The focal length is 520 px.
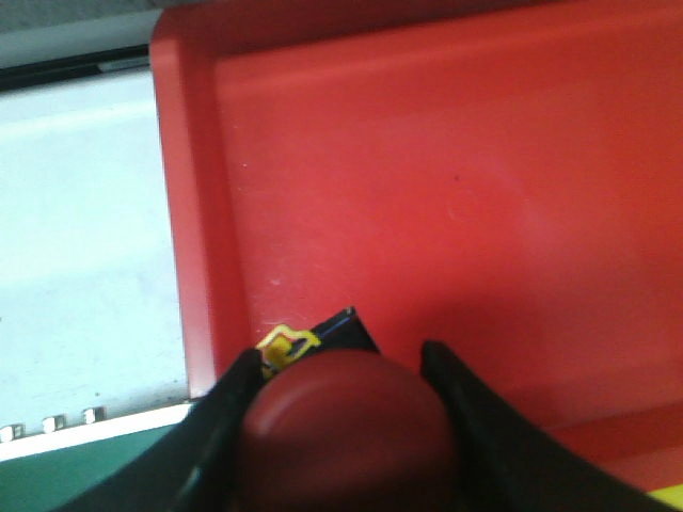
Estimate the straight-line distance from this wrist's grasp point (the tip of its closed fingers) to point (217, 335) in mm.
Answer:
122

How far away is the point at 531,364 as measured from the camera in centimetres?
24.6

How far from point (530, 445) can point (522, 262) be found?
0.196m

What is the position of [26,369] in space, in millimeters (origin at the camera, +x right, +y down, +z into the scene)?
(-150, 59, 248)

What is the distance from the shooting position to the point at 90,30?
247mm

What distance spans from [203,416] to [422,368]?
47 millimetres

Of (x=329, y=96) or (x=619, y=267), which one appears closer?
(x=619, y=267)

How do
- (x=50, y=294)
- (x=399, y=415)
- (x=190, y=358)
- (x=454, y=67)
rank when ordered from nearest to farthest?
1. (x=399, y=415)
2. (x=190, y=358)
3. (x=50, y=294)
4. (x=454, y=67)

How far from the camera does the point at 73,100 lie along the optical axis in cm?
28.4

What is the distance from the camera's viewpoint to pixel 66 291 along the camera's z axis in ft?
0.845

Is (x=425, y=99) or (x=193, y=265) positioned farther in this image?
(x=425, y=99)

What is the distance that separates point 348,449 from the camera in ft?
0.266

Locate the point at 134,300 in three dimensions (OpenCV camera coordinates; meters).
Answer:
(-0.102, 0.027, 0.255)

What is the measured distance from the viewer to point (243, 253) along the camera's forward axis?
0.851 feet

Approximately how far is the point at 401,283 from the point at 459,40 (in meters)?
0.139

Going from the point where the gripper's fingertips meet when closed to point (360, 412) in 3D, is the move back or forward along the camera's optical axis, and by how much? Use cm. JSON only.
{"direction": "back", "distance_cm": 3.4}

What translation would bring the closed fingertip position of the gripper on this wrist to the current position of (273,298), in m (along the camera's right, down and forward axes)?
(-0.035, -0.006, 0.137)

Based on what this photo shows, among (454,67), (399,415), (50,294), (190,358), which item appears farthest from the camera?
(454,67)

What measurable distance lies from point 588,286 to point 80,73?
28.7 centimetres

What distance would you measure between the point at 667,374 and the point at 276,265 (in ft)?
0.626

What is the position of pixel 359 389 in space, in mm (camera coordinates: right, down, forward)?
(2, 24, 85)

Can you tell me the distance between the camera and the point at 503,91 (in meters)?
0.282

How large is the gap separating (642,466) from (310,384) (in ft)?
0.595

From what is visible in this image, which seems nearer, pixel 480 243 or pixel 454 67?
pixel 480 243

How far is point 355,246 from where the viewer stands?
0.860ft

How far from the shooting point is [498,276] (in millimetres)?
258

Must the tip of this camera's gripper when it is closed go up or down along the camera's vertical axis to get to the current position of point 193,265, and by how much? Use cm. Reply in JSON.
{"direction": "up", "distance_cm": 2.3}
